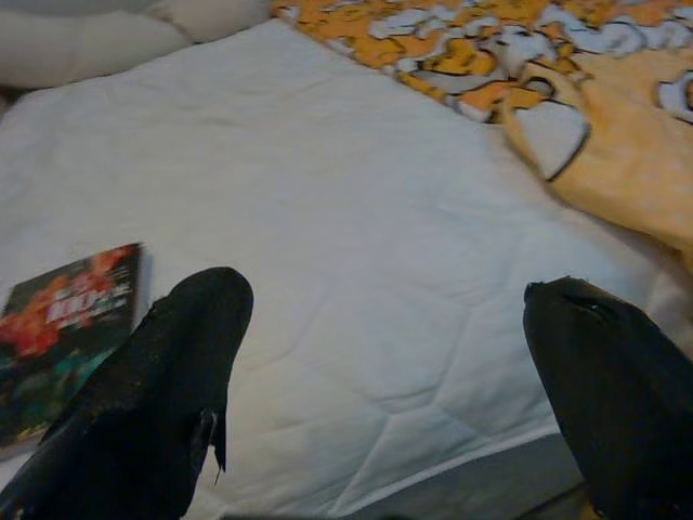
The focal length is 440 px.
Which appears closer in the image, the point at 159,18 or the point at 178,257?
the point at 178,257

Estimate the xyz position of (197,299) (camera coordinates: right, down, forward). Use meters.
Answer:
(-0.028, 0.007, 0.081)

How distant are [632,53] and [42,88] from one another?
1.242 m

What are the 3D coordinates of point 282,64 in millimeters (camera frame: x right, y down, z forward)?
(-142, -410, 910)

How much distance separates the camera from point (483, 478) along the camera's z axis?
0.409 m

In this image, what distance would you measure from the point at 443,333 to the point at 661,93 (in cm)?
41.1

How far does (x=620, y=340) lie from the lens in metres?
0.070

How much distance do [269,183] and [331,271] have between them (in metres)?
0.196

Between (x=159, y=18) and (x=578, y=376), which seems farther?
(x=159, y=18)

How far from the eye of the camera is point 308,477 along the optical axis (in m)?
0.330

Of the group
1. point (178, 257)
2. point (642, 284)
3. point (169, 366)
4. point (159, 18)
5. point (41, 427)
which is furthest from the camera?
point (159, 18)

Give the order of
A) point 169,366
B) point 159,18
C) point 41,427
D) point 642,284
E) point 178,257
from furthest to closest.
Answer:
point 159,18, point 178,257, point 642,284, point 41,427, point 169,366

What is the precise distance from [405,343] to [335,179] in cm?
25.8

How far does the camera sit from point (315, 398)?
0.347m

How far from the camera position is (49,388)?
0.357 meters

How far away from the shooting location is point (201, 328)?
0.244ft

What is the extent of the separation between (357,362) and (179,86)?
2.639ft

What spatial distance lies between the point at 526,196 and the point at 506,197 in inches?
0.81

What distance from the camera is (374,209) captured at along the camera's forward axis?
19.36 inches

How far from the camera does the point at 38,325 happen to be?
1.349 ft

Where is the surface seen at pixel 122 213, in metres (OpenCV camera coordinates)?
(-0.295, -0.064, 0.573)

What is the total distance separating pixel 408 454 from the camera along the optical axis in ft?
1.155
